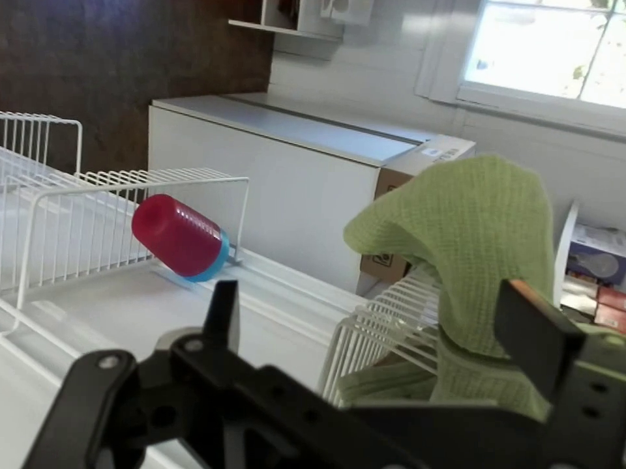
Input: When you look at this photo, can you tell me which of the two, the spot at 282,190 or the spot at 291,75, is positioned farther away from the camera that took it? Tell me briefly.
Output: It would be the spot at 291,75.
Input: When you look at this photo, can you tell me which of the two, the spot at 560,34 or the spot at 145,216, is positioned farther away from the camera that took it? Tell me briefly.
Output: It would be the spot at 560,34.
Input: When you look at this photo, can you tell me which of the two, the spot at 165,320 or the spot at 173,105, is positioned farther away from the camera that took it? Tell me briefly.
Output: It would be the spot at 173,105.
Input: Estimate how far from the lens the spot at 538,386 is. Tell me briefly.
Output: Roughly 0.14 m.
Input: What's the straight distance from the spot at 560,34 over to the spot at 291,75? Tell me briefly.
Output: Straight line: 0.91 m.
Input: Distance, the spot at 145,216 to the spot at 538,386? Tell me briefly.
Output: The distance is about 0.43 m.
